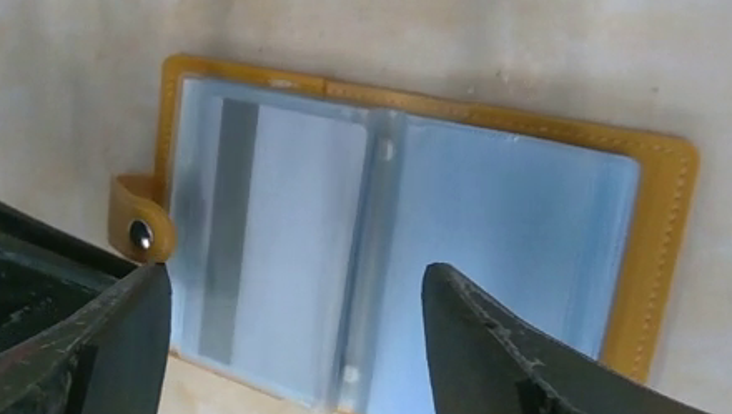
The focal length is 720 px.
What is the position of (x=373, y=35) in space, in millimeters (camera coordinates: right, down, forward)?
(2, -50, 208)

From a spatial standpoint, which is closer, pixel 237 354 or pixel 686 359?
pixel 686 359

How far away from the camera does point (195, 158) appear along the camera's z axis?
0.225 metres

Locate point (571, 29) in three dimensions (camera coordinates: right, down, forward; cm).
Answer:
(5.3, -4.7, 19.0)

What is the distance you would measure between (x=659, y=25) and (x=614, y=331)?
81 millimetres

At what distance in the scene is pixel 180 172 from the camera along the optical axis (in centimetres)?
22.8

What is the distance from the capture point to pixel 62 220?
26.1 centimetres

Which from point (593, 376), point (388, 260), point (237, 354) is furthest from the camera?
point (237, 354)

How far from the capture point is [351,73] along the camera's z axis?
21.2 centimetres

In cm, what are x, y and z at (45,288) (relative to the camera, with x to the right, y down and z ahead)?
(-8.5, 2.2, 18.5)

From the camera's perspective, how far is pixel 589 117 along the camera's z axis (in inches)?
7.59

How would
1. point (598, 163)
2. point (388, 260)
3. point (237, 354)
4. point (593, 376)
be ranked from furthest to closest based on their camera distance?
point (237, 354) > point (388, 260) > point (598, 163) > point (593, 376)

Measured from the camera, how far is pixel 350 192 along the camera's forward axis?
0.207 m

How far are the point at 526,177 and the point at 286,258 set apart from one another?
0.246 ft

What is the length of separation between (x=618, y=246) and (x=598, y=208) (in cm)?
1.2

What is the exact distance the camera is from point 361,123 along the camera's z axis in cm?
20.3

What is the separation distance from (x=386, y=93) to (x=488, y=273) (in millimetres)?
59

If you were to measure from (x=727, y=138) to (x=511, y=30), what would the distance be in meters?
0.060

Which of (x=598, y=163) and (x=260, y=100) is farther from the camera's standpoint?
(x=260, y=100)

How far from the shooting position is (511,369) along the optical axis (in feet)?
0.301

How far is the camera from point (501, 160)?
18.9 centimetres

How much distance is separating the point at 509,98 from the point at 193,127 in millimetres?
97

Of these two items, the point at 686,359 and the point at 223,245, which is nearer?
the point at 686,359
